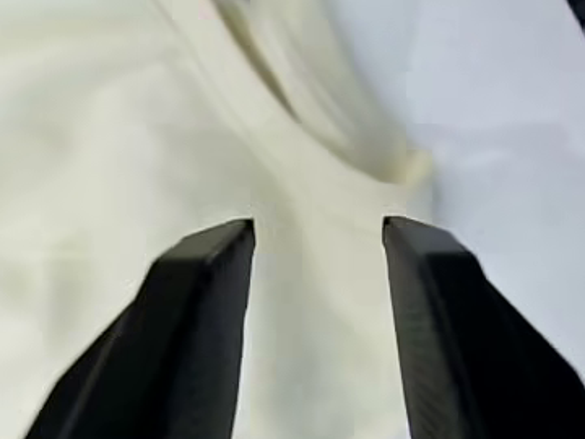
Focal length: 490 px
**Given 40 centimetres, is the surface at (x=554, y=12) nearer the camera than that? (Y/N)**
Y.

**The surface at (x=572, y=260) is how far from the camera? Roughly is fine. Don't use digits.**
Fifteen centimetres.

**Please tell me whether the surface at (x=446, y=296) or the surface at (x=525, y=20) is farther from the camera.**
The surface at (x=525, y=20).

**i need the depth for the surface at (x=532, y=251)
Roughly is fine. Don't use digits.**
Sixteen centimetres.

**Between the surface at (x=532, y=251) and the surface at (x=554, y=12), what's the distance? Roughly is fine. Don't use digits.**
Eight centimetres.

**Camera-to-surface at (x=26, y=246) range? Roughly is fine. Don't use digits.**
Nineteen centimetres.

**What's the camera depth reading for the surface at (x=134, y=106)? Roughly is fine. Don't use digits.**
Eighteen centimetres.

